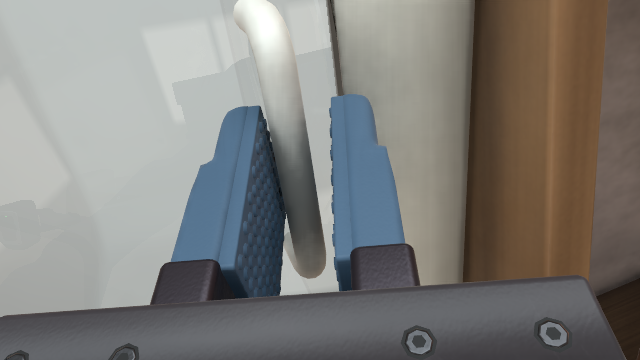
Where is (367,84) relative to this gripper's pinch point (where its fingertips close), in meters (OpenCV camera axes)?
(0.019, -0.022, 0.009)

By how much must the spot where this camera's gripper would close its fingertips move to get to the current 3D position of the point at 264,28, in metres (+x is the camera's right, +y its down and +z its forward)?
(-0.009, -0.027, -0.027)

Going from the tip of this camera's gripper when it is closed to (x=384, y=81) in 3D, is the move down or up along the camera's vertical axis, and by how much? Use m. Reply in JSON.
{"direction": "up", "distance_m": 0.023}

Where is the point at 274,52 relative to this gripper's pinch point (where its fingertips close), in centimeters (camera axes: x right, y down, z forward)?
(-0.7, -2.2, -2.7)

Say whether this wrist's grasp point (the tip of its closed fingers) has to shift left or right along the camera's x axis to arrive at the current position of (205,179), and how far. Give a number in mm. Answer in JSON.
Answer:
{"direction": "left", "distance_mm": 22}

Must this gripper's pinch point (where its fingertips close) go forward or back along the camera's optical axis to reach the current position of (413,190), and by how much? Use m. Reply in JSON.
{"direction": "forward", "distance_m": 0.035}

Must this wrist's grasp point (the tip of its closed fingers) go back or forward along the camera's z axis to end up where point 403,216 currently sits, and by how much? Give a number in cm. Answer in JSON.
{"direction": "forward", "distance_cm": 3.9}

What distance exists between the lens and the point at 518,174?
0.15m

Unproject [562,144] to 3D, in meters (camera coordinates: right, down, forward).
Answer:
(0.073, -0.011, 0.132)

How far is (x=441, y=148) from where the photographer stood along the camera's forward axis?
161 millimetres

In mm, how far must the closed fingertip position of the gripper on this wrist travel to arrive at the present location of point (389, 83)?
37

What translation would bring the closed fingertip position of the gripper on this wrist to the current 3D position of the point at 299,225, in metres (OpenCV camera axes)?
(-0.002, 0.022, -0.003)

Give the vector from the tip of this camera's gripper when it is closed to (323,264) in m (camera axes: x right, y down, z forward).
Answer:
(0.005, 0.035, 0.007)

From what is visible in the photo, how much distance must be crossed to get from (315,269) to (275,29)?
7.2 centimetres

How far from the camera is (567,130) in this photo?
131 millimetres

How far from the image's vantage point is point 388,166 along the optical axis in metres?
0.10

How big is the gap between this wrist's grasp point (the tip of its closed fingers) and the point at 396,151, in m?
0.04

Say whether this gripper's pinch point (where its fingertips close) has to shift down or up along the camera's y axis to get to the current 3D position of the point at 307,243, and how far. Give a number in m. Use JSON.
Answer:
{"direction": "down", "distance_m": 0.028}
